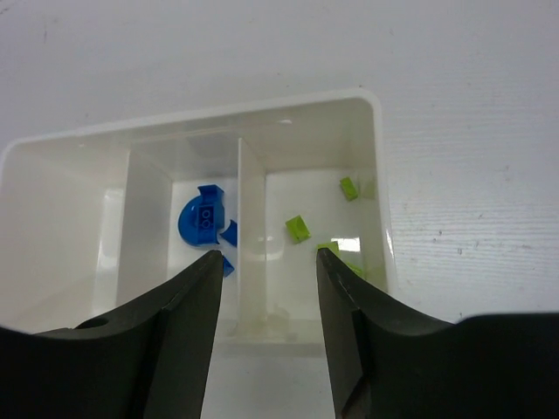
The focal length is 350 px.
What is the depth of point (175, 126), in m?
0.222
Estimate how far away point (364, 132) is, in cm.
20.6
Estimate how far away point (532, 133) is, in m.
0.257
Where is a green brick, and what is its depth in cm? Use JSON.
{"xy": [300, 233], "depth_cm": 26.1}
